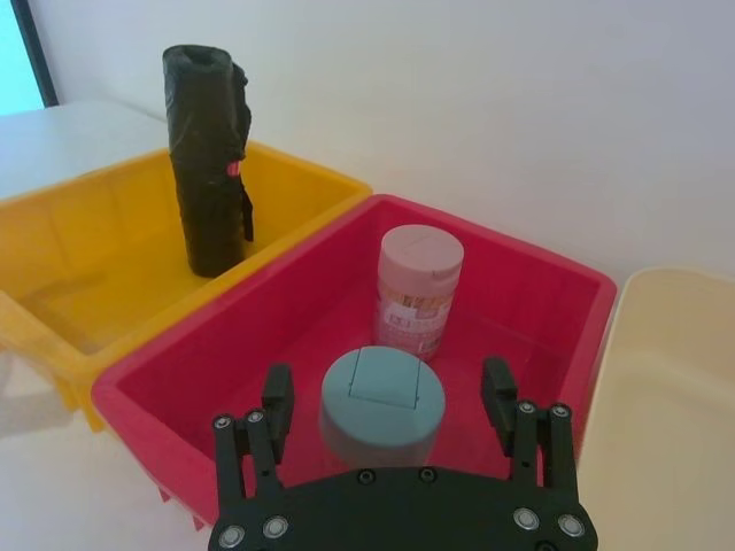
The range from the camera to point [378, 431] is 16.6 centimetres.
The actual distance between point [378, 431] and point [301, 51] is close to 39.2 centimetres.
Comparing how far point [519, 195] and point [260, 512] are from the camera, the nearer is point [260, 512].
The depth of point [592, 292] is 28.4 centimetres.
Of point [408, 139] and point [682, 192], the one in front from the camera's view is point [682, 192].
